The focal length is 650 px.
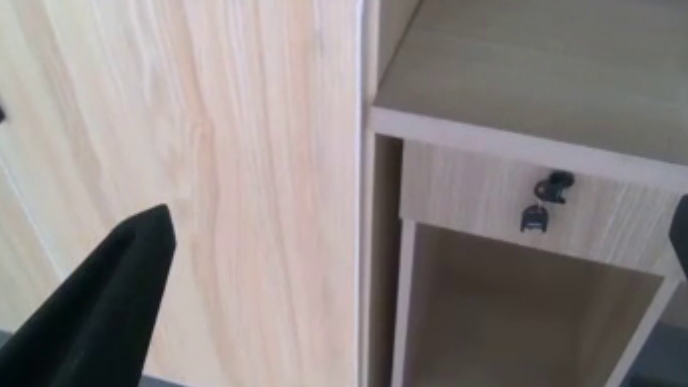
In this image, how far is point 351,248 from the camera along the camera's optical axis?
0.709 m

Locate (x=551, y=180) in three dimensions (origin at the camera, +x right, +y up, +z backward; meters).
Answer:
(0.183, 0.010, -0.576)

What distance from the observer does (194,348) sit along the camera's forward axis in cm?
95.1

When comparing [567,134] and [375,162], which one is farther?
[375,162]

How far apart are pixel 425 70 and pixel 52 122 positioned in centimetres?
39.8

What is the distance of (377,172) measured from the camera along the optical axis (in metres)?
0.649

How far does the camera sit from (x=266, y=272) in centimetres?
78.0

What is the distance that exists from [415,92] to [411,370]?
1.824 feet

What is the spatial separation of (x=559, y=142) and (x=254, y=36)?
27.0cm

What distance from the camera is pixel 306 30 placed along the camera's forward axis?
1.797ft

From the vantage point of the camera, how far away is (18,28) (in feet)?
2.090

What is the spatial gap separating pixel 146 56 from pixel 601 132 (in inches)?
16.04

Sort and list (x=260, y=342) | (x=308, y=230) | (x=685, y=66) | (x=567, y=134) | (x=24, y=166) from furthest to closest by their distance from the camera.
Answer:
1. (x=260, y=342)
2. (x=24, y=166)
3. (x=308, y=230)
4. (x=685, y=66)
5. (x=567, y=134)

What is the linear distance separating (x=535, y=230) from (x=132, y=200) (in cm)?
44.8

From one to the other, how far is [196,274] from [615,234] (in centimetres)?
49.4

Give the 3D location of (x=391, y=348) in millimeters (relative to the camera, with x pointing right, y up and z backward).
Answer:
(72, -233, -959)

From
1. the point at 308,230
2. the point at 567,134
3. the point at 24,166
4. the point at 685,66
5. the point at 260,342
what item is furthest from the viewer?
the point at 260,342

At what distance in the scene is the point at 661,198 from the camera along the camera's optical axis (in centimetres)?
56.6

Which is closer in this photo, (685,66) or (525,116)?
(525,116)

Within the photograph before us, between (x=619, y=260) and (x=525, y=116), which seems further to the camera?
(x=619, y=260)

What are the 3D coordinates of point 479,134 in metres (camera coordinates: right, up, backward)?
(0.116, 0.048, -0.564)

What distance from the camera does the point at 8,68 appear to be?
67.5 centimetres

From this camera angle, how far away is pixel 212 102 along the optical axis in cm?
62.7
